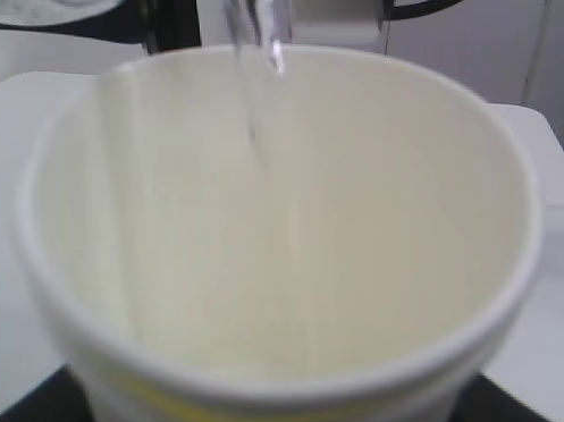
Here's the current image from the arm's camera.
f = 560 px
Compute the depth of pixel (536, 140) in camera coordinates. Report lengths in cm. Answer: 47.7 cm
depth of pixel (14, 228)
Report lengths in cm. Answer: 35.4 cm
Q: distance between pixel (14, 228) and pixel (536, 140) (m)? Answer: 0.408 m
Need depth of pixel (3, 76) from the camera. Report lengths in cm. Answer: 62.2 cm
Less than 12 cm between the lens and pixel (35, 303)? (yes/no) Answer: no
